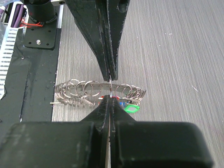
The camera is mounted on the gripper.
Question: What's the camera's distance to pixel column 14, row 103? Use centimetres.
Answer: 28.0 cm

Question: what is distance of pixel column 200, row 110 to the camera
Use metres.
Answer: 0.364 m

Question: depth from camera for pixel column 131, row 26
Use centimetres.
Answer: 41.5 cm

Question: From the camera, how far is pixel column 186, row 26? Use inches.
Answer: 18.3 in

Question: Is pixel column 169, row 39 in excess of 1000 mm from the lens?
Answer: no

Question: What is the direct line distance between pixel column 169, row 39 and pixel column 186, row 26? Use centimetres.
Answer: 9.7 cm

